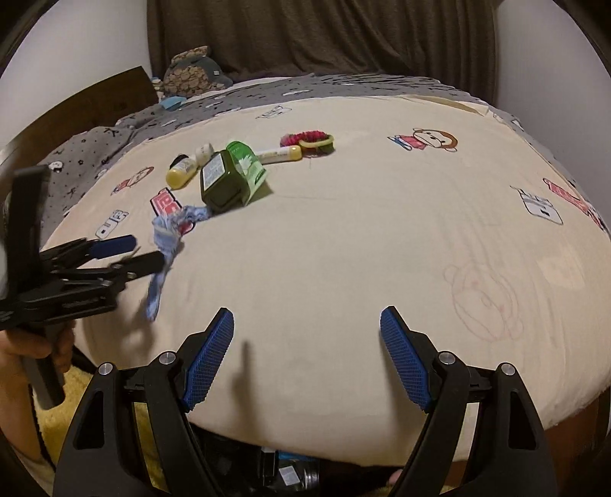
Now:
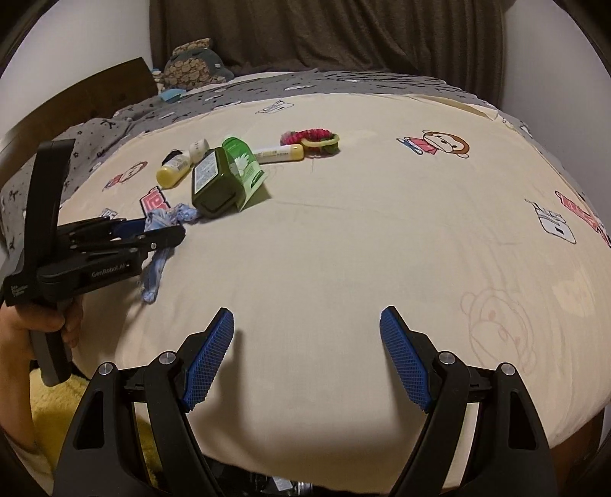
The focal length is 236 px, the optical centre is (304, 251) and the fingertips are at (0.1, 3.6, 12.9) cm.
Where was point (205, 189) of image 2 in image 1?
[213, 187]
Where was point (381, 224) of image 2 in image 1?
[373, 212]
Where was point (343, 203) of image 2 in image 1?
[338, 196]
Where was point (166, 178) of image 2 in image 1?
[175, 179]
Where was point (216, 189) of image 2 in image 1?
[223, 187]
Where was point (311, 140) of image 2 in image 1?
[307, 141]
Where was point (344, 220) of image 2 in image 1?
[339, 209]
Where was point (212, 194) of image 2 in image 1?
[219, 191]
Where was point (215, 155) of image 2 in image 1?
[221, 156]
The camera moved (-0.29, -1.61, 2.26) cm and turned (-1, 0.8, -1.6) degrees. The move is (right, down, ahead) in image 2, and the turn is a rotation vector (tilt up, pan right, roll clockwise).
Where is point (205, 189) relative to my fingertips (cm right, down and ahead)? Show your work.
In image 1: (213, 187)
Lens distortion: too large to triangulate
Estimated depth ≈ 19.4 cm
Right of the camera ≈ -9.0 cm
Down from the camera ≈ -5.6 cm
From the fingertips = (right, down, depth) - fingertips = (-9.0, -5.6, 19.4) - (0.1, 3.6, 12.9) = (-9.1, -9.2, 6.5) cm
Would closing now pinch that exact spot? no
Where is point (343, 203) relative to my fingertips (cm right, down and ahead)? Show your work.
In image 1: (338, 196)
Lens distortion: too large to triangulate
Estimated depth ≈ 20.2 cm
Right of the camera = (x - centre x) * depth / focal length = (343 - 304) * 20.2 / 236 = 3.3 cm
Down from the camera = (y - centre y) * depth / focal length = (203 - 251) * 20.2 / 236 = -4.1 cm
From the fingertips = (right, down, depth) - fingertips = (3.3, -4.1, 20.2) - (0.1, 3.6, 12.9) = (3.2, -7.7, 7.3) cm
Would closing now pinch that exact spot? no
